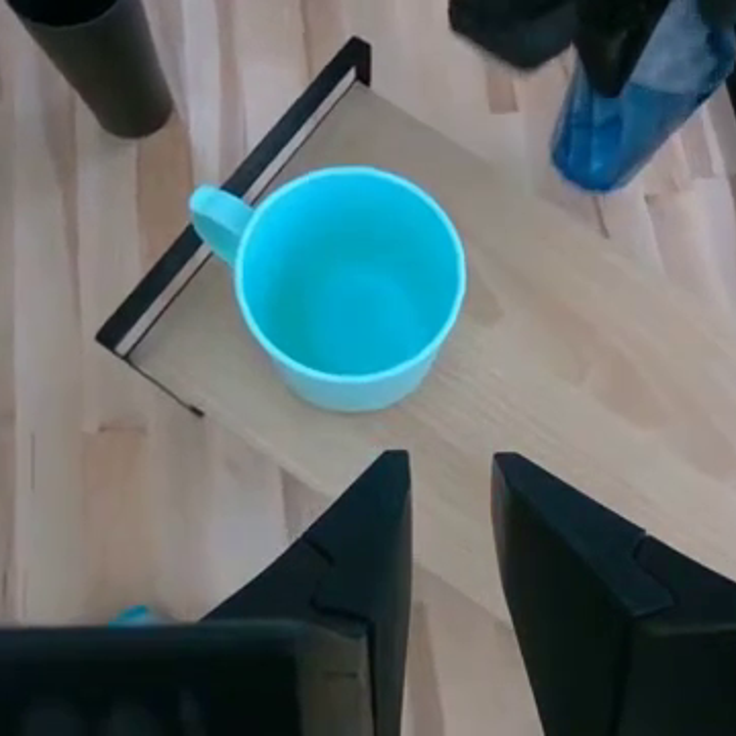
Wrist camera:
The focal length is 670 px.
1. Which way, right or left in the camera view, would the black cup located at (90,33) need to slide to close the horizontal gap with the handle located at (217,211)?
(1) right
(2) left
(1) right
2. Ranking the objects by how close they appear to the image's bottom edge, closest first, does the handle located at (217,211) rank above the black cup located at (90,33)?
(1) no
(2) yes
(2) yes
3. Which sideways nudge to the handle located at (217,211) is the risky one with the teal mug located at (346,256) nearby, left or right from the camera's view?
(1) left
(2) right
(2) right
4. If you faced the camera, which of your ears, left or right, would be farther from the black cup located at (90,33)?
(1) right
(2) left
(2) left
5. If both were identical tools, which would look smaller to this wrist camera, the handle located at (217,211) or the black cup located at (90,33)?
(1) the black cup
(2) the handle
(1) the black cup
